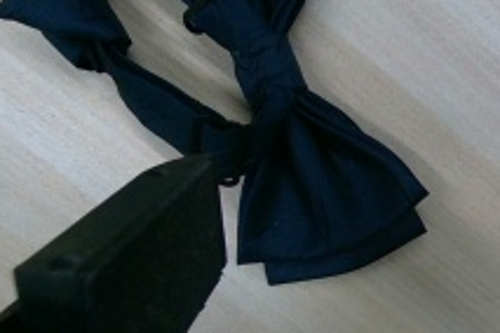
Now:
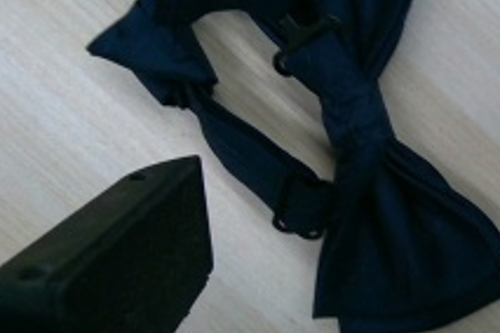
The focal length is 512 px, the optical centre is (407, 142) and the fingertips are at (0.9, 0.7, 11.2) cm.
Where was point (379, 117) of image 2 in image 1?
[288, 66]
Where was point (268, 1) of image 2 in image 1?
out of view
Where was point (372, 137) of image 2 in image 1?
[281, 85]
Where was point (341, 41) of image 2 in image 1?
out of view
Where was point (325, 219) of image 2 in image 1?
[239, 164]
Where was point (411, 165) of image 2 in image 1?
[325, 113]
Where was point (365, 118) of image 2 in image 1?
[273, 67]
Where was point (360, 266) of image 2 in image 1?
[280, 211]
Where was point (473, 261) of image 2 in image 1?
[388, 201]
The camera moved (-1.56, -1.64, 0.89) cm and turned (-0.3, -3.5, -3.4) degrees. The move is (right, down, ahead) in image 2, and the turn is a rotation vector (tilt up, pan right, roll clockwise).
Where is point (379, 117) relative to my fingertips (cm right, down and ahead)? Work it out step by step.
Same point in image 1: (288, 66)
Lens distortion: small
Corrected for the turn = (288, 66) rotated by (0.3, 3.5, 3.4) degrees = (325, 58)
Shift in y = 58 - 117 = -59 px
Pixels from centre = 58 - 142 = -84 px
Depth = (focal length * move down - pixels from centre * move ahead) / shift = (512 * (-1.64) - (-84) * 0.89) / (-59) = (-839.68 - (-74.76)) / (-59) = -764.92 / (-59) = 13.0 cm
Right of the camera = (x - centre x) * depth / focal length = (379 - 407) * 13.0 / 512 = -0.7 cm
Down from the camera = (y - centre y) * depth / focal length = (117 - 142) * 13.0 / 512 = -0.6 cm
Offset = (right, down, depth) - fingertips = (-0.7, -0.6, 13.0) - (0.9, 0.7, 11.2) = (-1.6, -1.3, 1.8) cm
If I closed now, would that point be between the fingertips? no
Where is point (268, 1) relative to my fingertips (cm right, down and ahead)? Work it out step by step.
Same point in image 1: out of view, so can't triangulate
Depth by eye ~ 13.5 cm
Right of the camera = (x - centre x) * depth / focal length = (268 - 407) * 13.5 / 512 = -3.7 cm
Down from the camera = (y - centre y) * depth / focal length = (1 - 142) * 13.5 / 512 = -3.7 cm
Offset = (right, down, depth) - fingertips = (-3.7, -3.7, 13.5) - (0.9, 0.7, 11.2) = (-4.6, -4.4, 2.3) cm
If I closed now, would that point be between the fingertips? no
